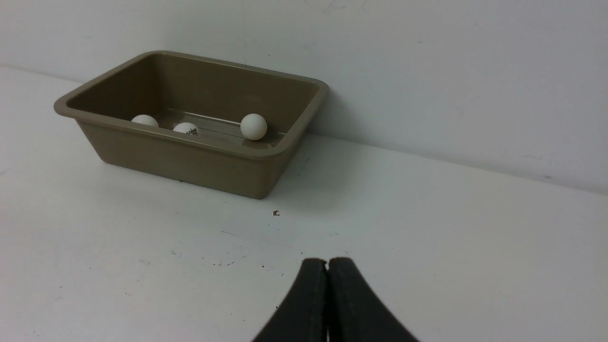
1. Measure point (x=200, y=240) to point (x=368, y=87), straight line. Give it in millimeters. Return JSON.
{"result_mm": 325}
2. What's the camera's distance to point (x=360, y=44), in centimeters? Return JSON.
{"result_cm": 60.0}
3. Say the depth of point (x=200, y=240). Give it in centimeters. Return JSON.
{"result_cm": 48.4}
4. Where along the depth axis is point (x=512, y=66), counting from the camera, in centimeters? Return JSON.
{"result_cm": 55.6}
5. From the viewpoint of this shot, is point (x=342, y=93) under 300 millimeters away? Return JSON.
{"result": false}
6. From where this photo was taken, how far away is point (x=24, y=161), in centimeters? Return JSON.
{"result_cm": 58.5}
